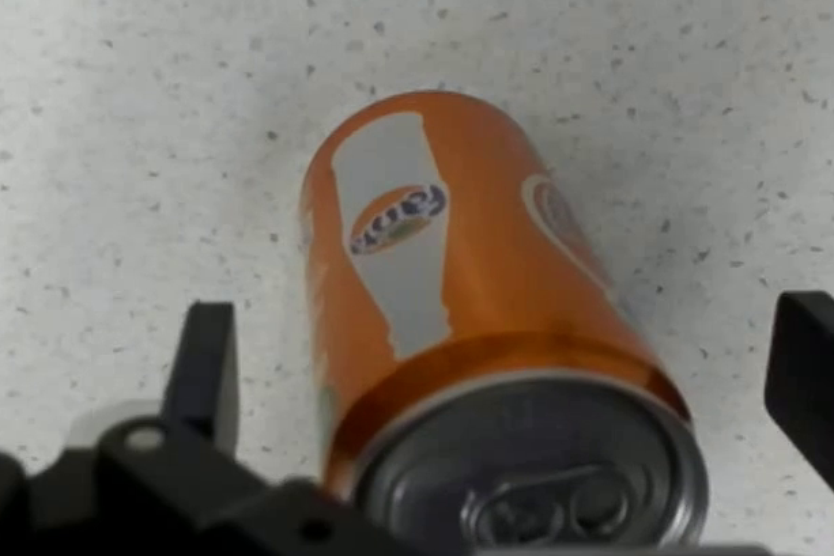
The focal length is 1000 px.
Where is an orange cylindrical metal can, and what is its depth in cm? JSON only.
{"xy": [463, 307], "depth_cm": 14.3}
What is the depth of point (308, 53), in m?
0.209
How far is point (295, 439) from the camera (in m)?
0.260
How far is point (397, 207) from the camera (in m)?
0.171
